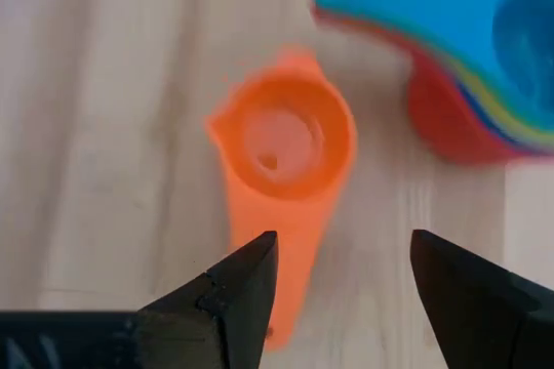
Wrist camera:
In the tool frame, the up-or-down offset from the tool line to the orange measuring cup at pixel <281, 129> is 25 mm up.
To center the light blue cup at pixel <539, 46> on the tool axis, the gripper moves 97 mm right and 63 mm up.
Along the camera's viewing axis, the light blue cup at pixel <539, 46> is 155 mm out.
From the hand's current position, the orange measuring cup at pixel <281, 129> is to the left.
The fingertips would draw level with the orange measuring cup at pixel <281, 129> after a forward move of 68 mm.
